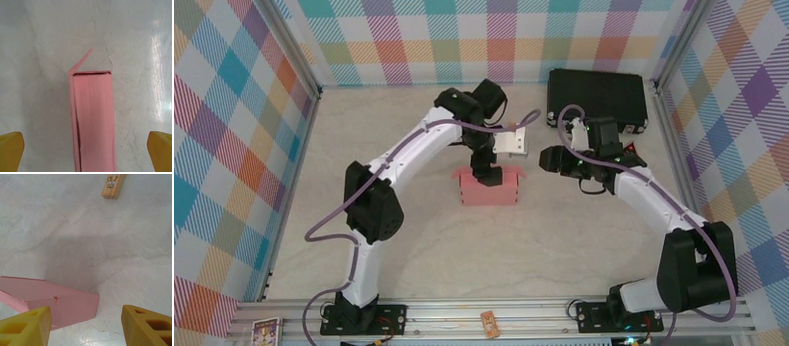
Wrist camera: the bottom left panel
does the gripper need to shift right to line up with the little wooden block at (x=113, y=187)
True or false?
True.
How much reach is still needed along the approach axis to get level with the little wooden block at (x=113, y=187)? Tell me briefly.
Roughly 213 mm ahead of the tips.
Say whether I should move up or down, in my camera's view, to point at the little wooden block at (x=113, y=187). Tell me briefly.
It's up.
